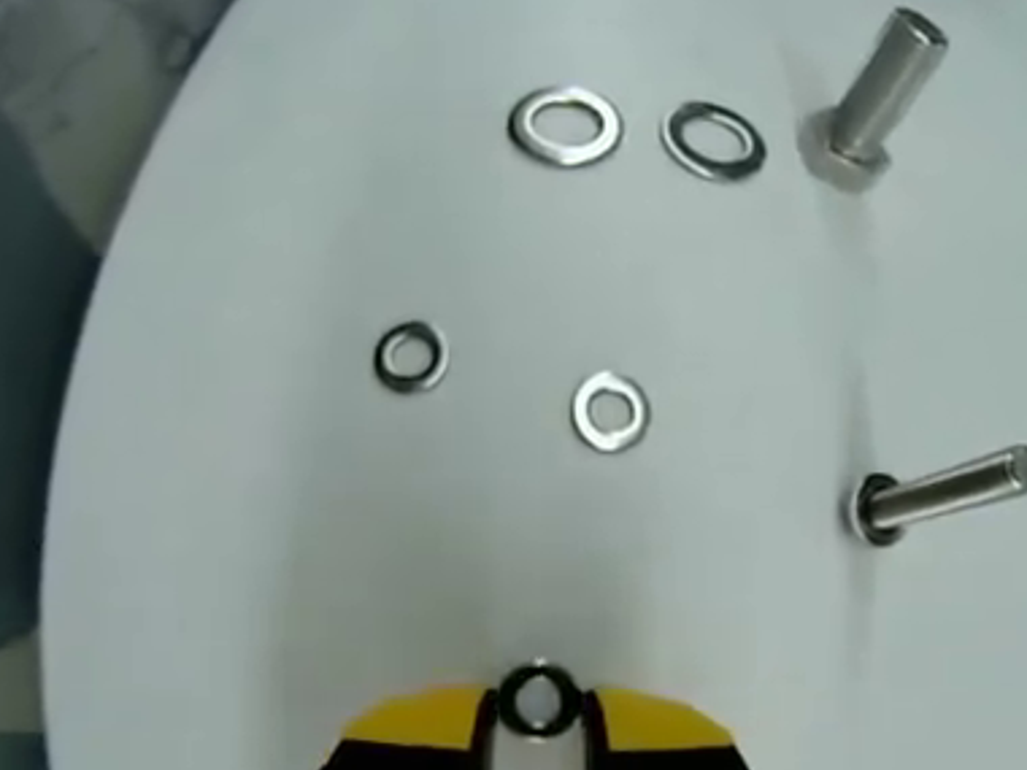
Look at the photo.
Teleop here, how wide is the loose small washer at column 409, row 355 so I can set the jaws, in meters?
0.019 m
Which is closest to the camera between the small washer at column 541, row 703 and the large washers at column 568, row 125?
the small washer
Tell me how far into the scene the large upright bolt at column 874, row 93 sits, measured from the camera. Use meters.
0.123 m
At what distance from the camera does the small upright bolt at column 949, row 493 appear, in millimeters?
94 mm
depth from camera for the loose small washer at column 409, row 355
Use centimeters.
14.3 cm
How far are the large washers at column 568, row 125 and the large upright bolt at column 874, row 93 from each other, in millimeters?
99 mm
